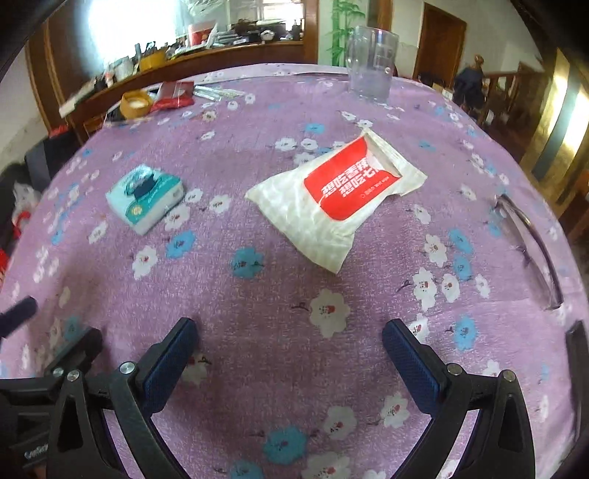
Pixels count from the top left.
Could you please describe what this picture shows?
A table with a purple flowered cloth holds a white packet with a red label, a small teal and white packet, a clear glass and a few other items, with black gripper fingers in the foreground and a room behind.
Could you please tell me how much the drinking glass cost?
Sorry, the photo can't show what the glass cost.
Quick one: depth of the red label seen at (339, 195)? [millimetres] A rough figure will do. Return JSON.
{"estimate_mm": 139}
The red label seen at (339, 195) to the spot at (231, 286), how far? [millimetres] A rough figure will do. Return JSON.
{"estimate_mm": 88}
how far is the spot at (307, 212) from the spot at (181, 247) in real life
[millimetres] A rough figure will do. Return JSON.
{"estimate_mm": 90}
